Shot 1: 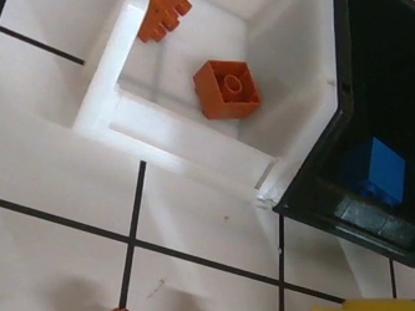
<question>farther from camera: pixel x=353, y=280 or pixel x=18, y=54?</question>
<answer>pixel x=353, y=280</answer>
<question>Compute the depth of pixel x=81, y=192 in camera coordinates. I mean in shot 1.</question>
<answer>252 millimeters</answer>
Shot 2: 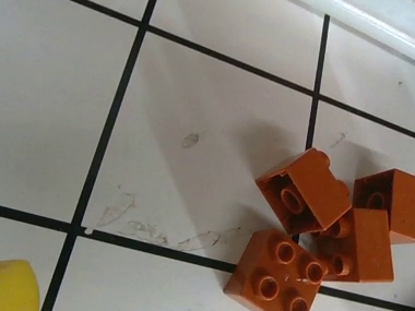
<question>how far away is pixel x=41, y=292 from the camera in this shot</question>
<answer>171 millimeters</answer>
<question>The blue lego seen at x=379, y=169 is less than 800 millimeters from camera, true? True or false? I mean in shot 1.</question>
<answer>true</answer>
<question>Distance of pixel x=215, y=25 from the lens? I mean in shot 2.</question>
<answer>224 millimeters</answer>
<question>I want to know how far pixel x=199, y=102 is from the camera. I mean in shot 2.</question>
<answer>211 millimeters</answer>
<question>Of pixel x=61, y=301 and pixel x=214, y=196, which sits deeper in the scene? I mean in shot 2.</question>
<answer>pixel x=214, y=196</answer>
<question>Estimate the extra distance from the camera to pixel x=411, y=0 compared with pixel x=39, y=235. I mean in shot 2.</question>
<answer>40 millimeters</answer>
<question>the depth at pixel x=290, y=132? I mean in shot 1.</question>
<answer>276 millimeters</answer>
